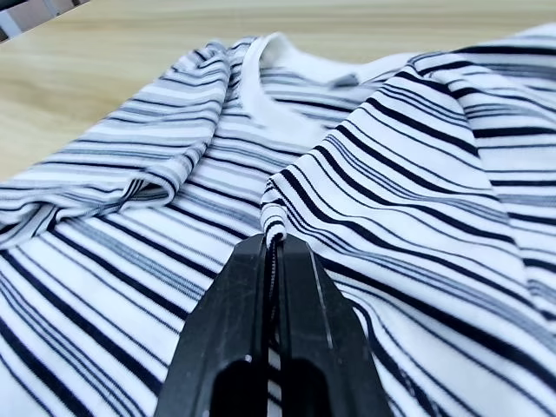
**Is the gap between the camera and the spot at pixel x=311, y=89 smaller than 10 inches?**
yes

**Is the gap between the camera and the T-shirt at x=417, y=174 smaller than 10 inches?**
yes

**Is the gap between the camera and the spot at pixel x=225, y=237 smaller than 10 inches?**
yes

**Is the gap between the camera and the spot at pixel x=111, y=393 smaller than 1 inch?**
no

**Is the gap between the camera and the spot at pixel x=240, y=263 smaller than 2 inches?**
no

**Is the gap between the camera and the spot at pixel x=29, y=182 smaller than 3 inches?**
no

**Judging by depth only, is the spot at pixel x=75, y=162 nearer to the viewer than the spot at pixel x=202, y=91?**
yes

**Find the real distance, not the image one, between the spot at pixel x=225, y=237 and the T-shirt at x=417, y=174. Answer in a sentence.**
Measured in 3D, the distance from the spot at pixel x=225, y=237 to the T-shirt at x=417, y=174 is 3.7 inches.

